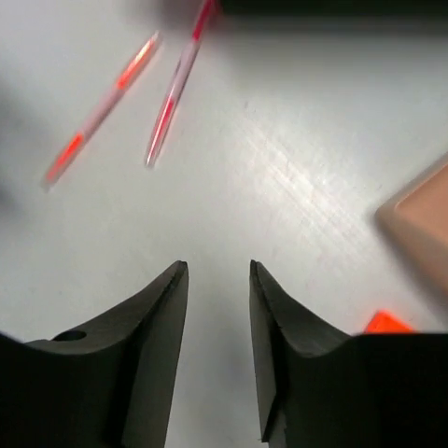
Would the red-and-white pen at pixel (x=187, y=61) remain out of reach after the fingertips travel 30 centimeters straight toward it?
no
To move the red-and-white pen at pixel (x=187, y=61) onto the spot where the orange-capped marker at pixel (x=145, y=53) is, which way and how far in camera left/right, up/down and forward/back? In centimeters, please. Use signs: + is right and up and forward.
[-3.4, +0.9, +0.5]
